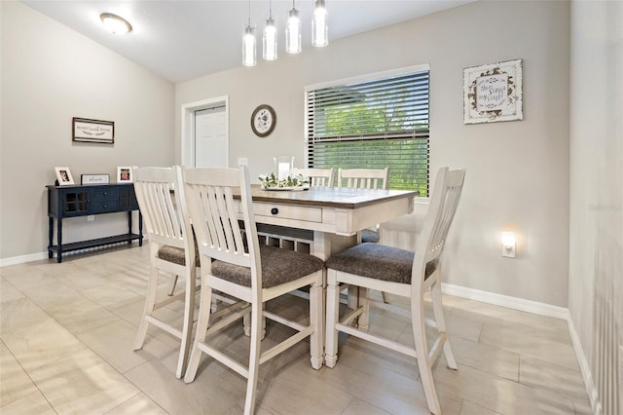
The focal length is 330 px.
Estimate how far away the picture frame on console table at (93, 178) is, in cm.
420.3
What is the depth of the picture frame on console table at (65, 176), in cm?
388.1
